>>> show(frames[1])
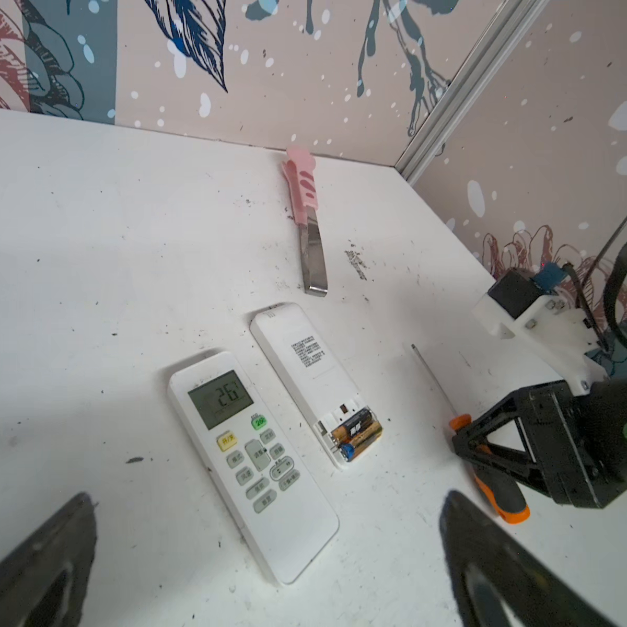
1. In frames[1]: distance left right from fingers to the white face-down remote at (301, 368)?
0.030m right.
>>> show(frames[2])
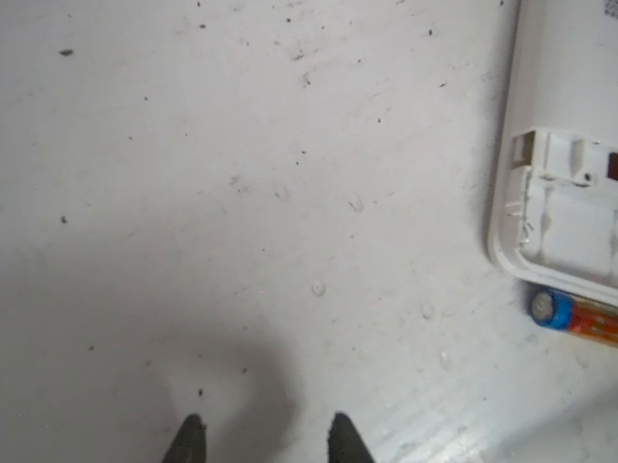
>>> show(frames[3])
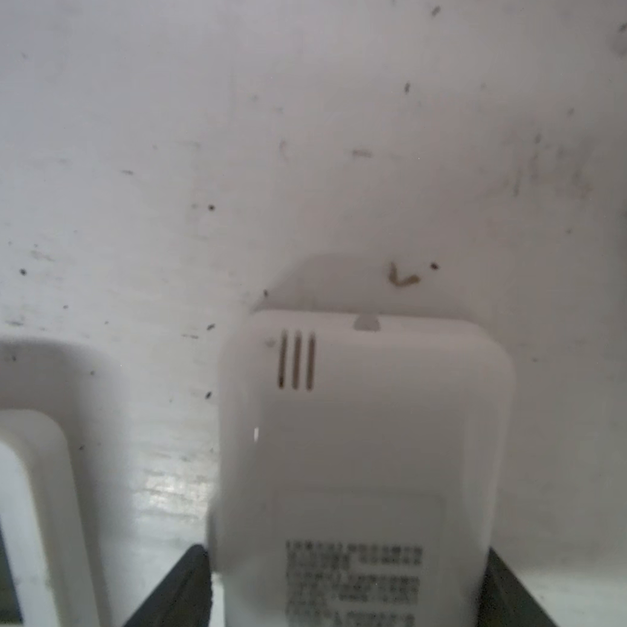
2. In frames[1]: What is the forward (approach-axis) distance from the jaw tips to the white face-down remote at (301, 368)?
The white face-down remote at (301, 368): 0.164m.
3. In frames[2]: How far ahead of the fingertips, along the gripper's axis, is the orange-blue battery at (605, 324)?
Roughly 0.024m ahead of the tips.
